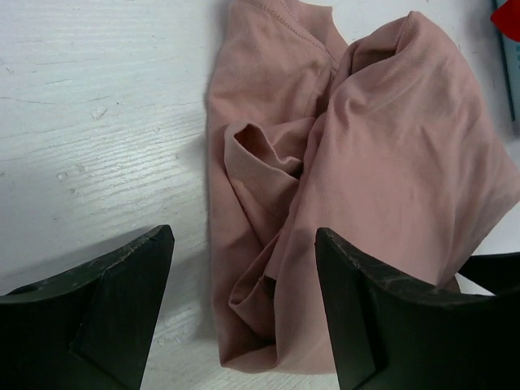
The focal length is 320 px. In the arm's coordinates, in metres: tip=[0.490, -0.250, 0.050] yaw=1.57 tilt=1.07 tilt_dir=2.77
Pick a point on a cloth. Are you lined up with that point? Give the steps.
Cloth: at (372, 145)
Going straight down, the gripper lands at: (218, 232)
Gap right in the picture ≈ 0.073 m
Gap up in the picture ≈ 0.049 m
Picture right, in the arm's axes = (cos(yaw), sin(yaw)) = (cos(1.57), sin(1.57)) = (0.001, 1.000)
Picture up, in the arm's axes = (-sin(yaw), cos(yaw)) = (-1.000, 0.001)
Move = gap right × picture right + gap up × picture up = 0.073 × (0.001, 1.000) + 0.049 × (-1.000, 0.001) = (-0.049, 0.073) m
Target = tip + move = (0.490, -0.250) + (-0.049, 0.073) = (0.441, -0.177) m
Distance to move = √((-0.049)² + 0.073²) = 0.088 m
Lined up (within 0.02 m)? 0.088 ≥ 0.02, so no
